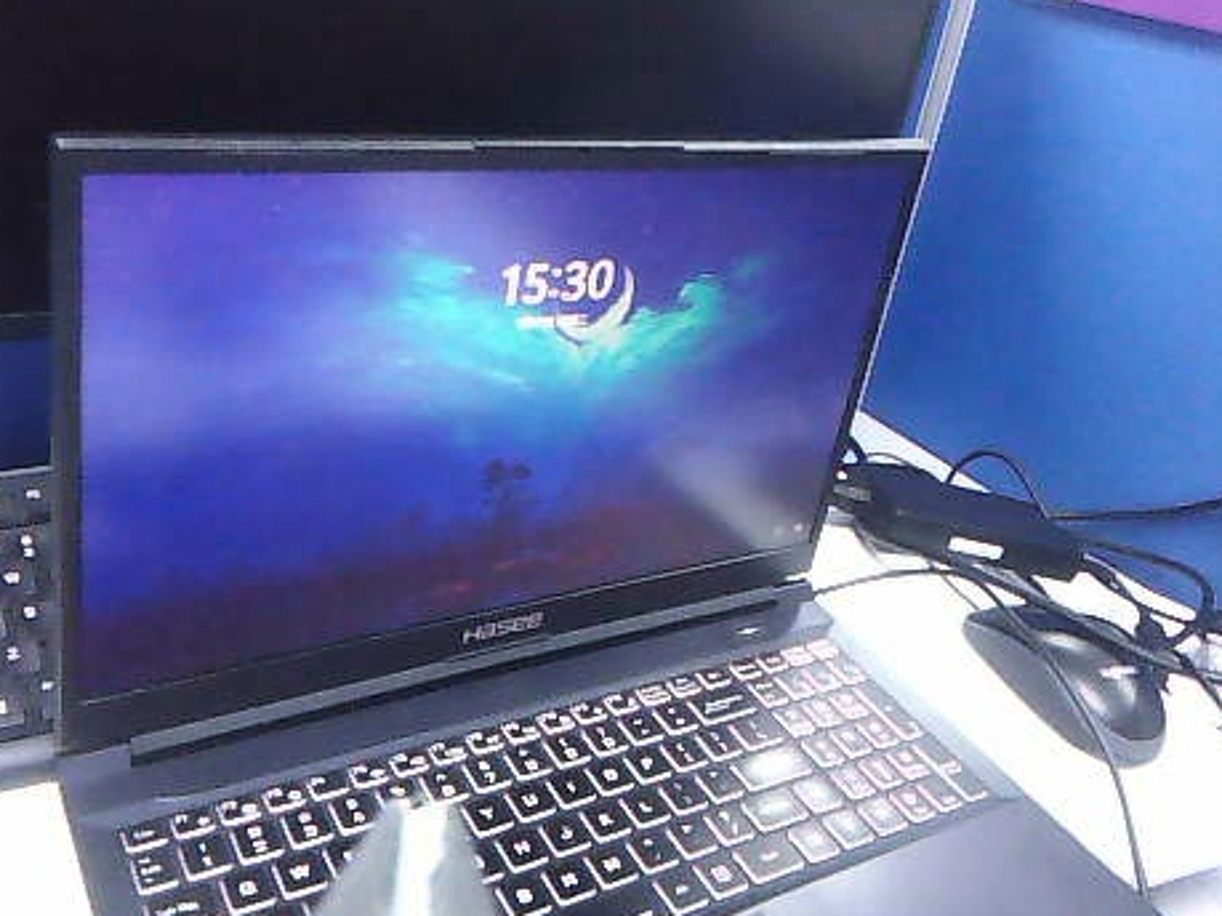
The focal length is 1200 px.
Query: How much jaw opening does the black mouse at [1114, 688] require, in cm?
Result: 4.6 centimetres.
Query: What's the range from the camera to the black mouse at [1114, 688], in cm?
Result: 56.8 centimetres.
